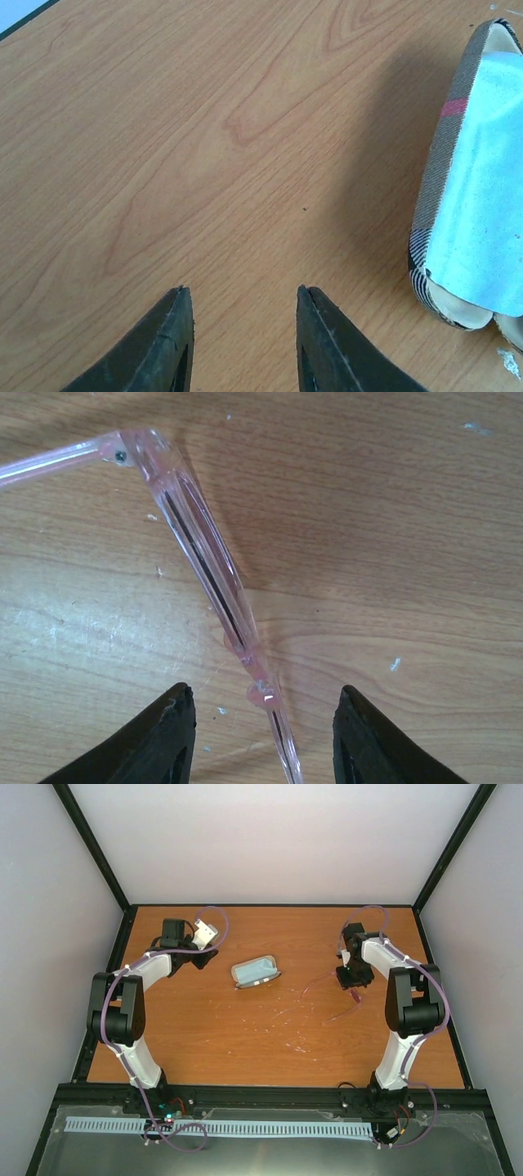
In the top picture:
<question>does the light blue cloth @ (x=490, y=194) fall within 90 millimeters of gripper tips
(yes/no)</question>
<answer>no</answer>
